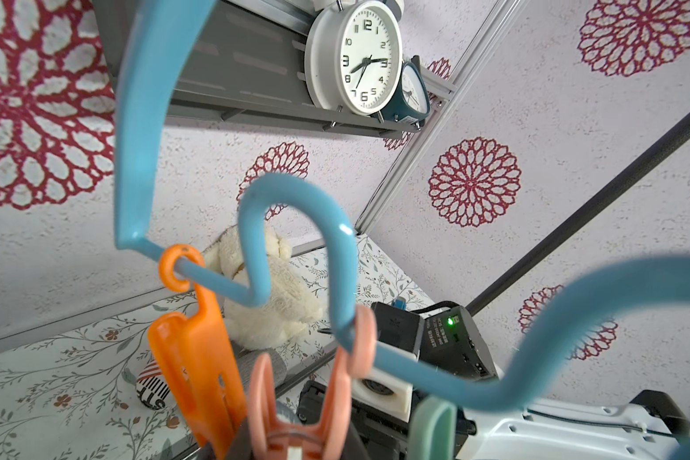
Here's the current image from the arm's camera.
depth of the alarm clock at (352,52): about 0.331 meters
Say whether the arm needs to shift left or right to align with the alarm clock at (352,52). right
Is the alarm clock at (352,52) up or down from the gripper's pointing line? up
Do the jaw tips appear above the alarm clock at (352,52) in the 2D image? no
